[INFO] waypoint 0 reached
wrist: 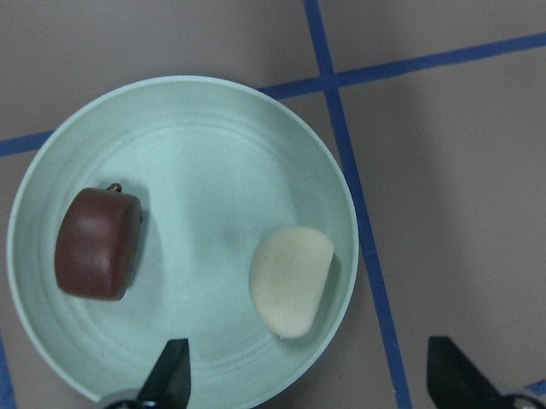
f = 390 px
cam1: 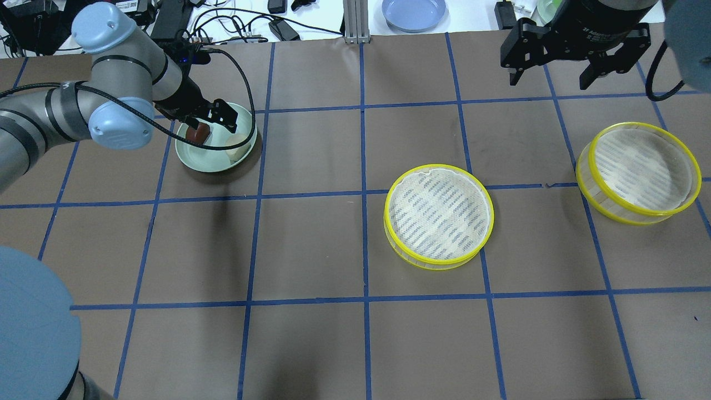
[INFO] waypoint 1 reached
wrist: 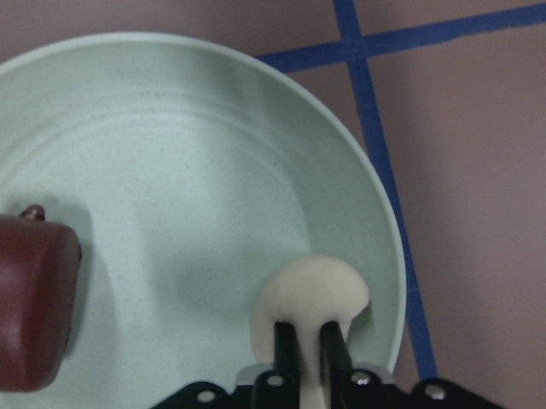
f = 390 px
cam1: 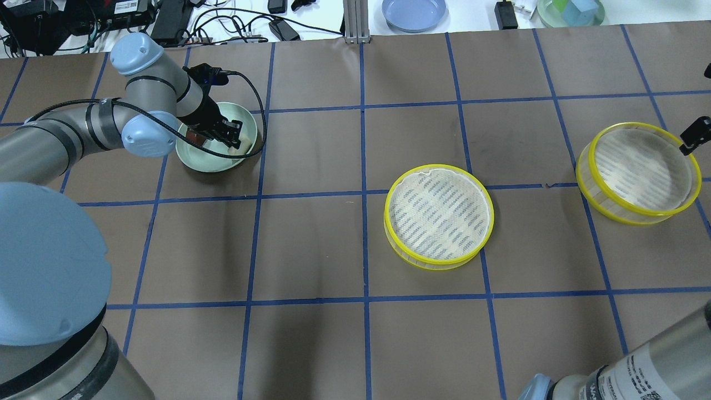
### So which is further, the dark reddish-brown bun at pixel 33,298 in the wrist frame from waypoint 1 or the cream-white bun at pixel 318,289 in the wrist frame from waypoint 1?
The cream-white bun, by depth.

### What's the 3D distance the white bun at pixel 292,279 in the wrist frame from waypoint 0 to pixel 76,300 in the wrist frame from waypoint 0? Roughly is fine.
Somewhere around 132 millimetres.

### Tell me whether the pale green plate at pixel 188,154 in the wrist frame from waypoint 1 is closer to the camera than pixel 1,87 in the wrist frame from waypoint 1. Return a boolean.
False

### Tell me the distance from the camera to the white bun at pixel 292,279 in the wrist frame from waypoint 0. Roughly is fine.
Somewhere near 218 millimetres.

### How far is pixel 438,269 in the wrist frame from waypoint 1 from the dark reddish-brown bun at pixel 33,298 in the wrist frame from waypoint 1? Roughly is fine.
It's about 171 millimetres.

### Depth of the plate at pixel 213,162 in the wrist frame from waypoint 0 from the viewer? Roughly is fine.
Close to 252 millimetres.

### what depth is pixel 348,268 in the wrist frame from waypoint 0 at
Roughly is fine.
Roughly 237 millimetres.

